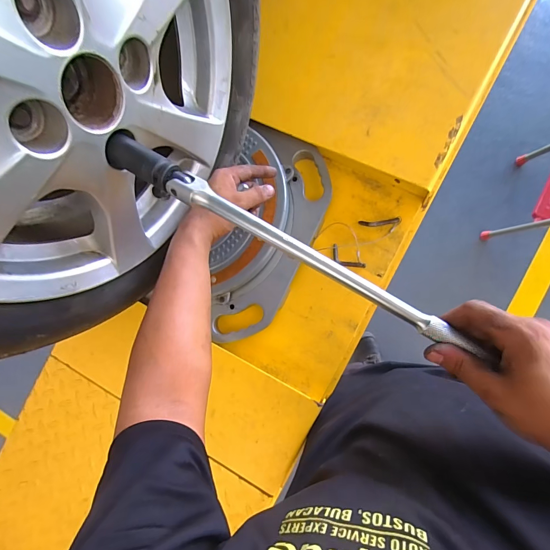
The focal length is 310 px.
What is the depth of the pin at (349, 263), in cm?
55.6
